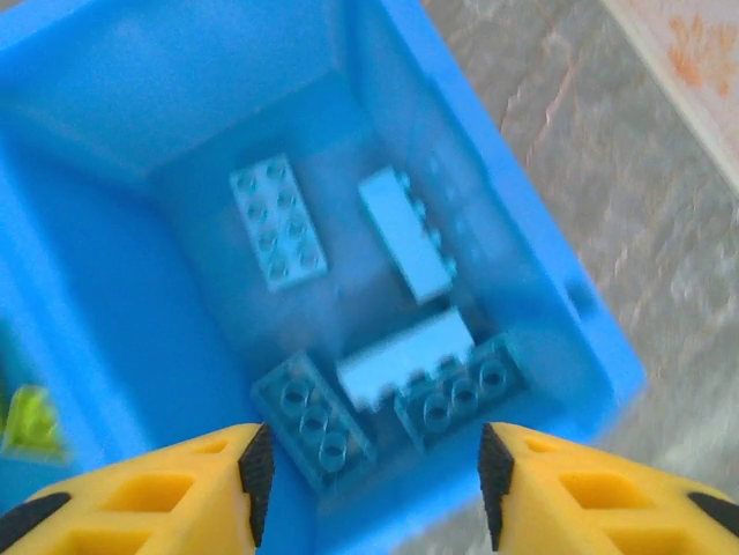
How far do the fingertips need to slide left or right to match up with the blurred brick at (405, 359)? A rough figure will do.
14 millimetres to the right
What distance is the blurred brick at (405, 359) from the camera at? A rough figure will do.
209 millimetres
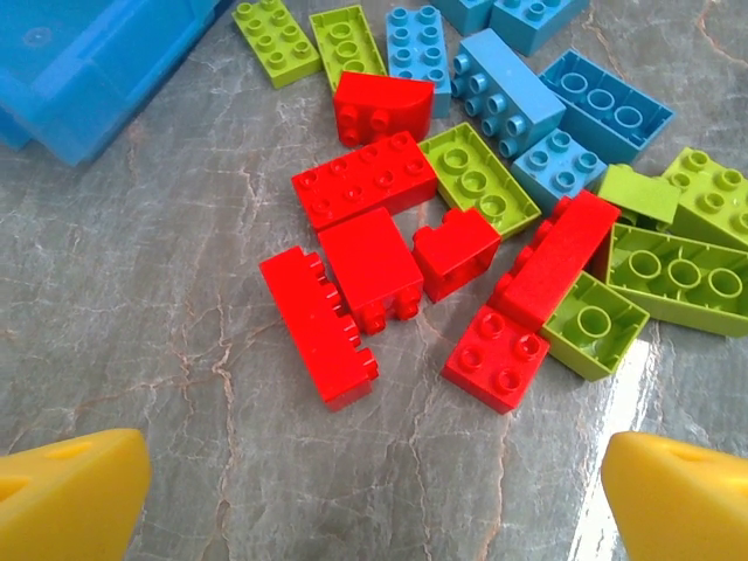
How far do the fingertips need to slide left or right to match up with the long red brick at (318, 327)? A rough figure will do.
22 millimetres to the left
What distance is the square red brick at (497, 357) from the camera at? A rough figure will do.
183 millimetres
